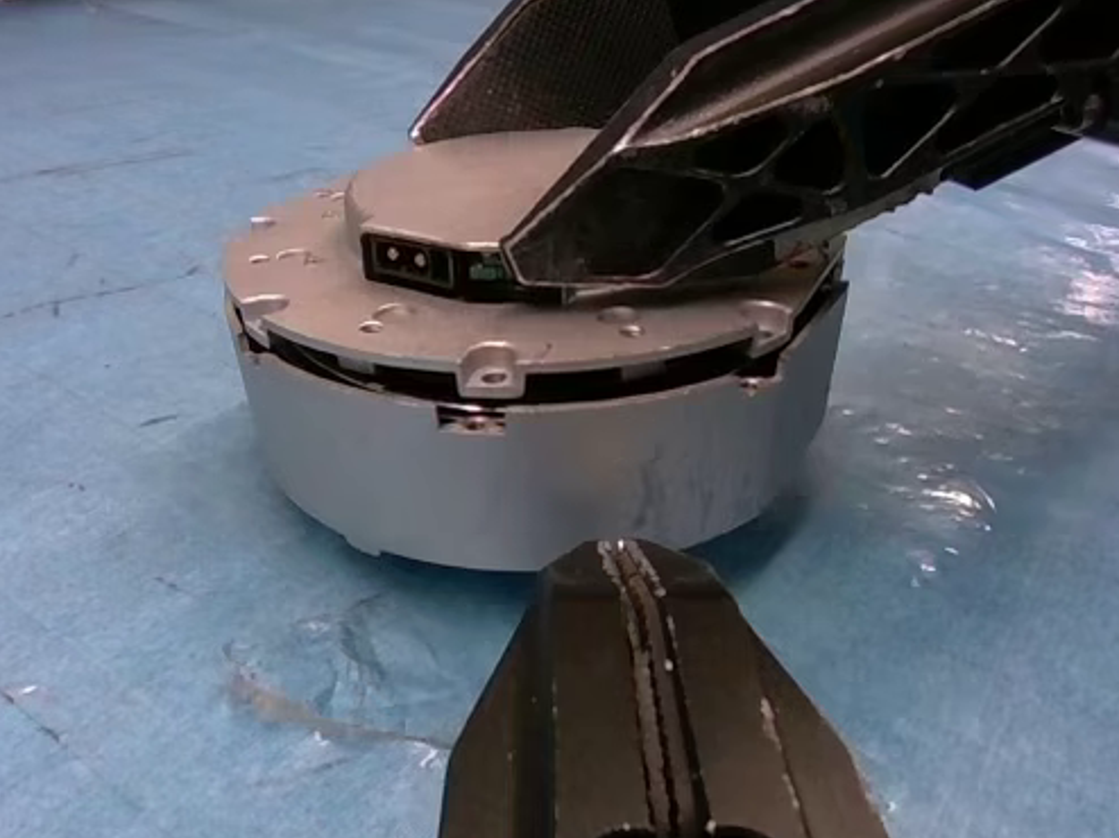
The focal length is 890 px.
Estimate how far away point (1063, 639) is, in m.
0.131
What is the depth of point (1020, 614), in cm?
13.4
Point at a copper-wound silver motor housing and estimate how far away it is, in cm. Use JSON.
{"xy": [451, 429], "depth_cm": 10.8}
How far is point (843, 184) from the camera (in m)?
0.098
